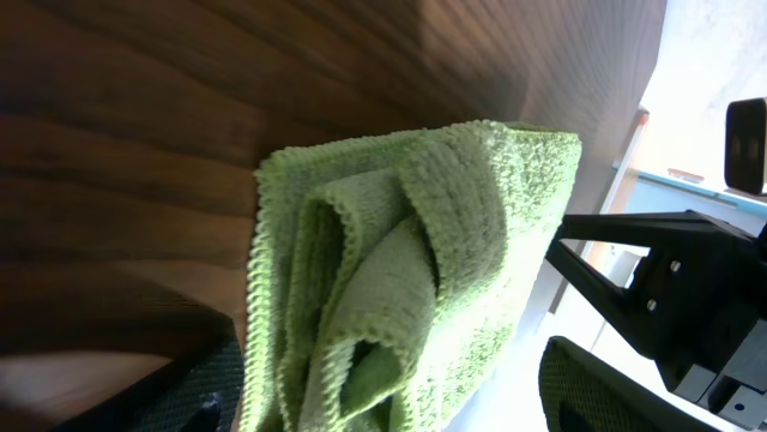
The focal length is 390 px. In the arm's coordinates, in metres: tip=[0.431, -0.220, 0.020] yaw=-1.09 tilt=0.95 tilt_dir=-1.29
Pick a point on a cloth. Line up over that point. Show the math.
Cloth: at (411, 216)
Spot straight below the gripper: (326, 318)
Gap right in the image: about 0.021 m
Gap up in the image: about 0.026 m
Image right, in the arm's axes = (cos(yaw), sin(yaw)) = (cos(-1.09), sin(-1.09)) = (0.462, -0.887)
Image up, in the arm's axes = (-sin(yaw), cos(yaw)) = (0.887, 0.462)
Move = gap right * image right + gap up * image up = 0.021 * (0.462, -0.887) + 0.026 * (0.887, 0.462) = (0.033, -0.007) m
Goal = tip + move = (0.431, -0.220) + (0.033, -0.007) = (0.464, -0.227) m
Length of the move = sqrt(0.033^2 + (-0.007)^2) = 0.034 m
Lined up before the move (within 0.02 m)? 0.034 >= 0.02, so no
